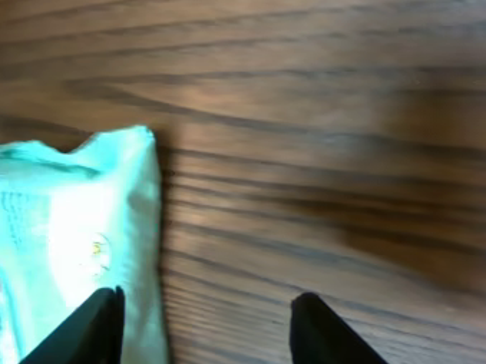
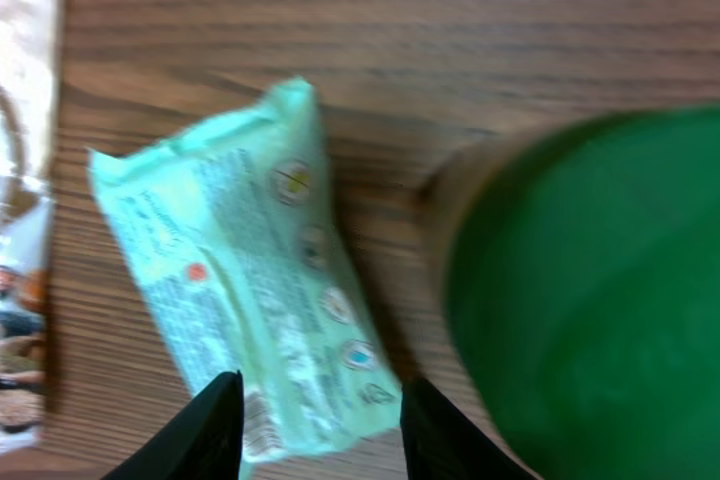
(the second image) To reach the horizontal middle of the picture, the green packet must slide right.
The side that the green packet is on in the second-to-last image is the left.
